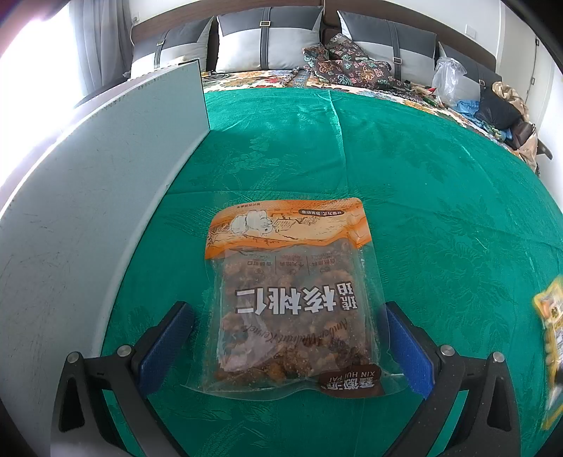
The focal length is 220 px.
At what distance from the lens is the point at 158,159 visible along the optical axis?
0.500ft

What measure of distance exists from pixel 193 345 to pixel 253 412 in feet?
0.156

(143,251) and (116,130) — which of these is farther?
(143,251)

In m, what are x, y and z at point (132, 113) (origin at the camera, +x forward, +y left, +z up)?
(0.104, 0.107, 0.091)

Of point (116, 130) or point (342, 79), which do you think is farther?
point (342, 79)

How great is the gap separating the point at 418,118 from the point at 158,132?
42.1cm

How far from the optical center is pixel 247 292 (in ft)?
0.337

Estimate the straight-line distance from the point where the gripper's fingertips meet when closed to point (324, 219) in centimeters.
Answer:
5.5

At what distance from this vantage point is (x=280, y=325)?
92 millimetres

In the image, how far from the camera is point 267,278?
10.7 cm

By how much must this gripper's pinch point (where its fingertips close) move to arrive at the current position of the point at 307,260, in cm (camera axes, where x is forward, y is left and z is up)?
(-1.6, -1.2, 2.5)

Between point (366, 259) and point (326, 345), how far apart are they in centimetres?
6.5

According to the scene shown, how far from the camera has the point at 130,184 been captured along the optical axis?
122 mm

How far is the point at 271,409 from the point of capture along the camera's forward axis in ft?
0.268

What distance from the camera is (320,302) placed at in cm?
9.8

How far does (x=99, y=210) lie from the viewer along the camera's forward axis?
0.312 feet

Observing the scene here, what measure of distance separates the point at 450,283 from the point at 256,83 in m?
0.827

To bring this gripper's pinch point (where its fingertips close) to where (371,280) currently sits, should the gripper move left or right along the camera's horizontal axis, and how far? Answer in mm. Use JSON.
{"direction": "right", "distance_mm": 52}

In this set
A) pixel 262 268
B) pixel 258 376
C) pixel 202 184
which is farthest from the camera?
pixel 202 184

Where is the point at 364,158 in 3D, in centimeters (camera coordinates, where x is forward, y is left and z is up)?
(20.1, -8.2, 8.6)

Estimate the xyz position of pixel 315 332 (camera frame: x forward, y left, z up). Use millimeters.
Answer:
(90, -13, -40)

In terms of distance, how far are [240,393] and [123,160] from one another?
15.7 cm

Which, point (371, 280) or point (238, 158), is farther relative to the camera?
point (238, 158)

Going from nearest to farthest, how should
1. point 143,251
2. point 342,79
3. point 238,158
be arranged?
point 143,251
point 238,158
point 342,79

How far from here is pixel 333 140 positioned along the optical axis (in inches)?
8.73

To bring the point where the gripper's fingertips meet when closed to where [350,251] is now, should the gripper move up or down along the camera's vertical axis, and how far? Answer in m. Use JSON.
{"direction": "up", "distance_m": 0.029}

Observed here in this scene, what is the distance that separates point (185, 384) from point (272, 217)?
112 mm
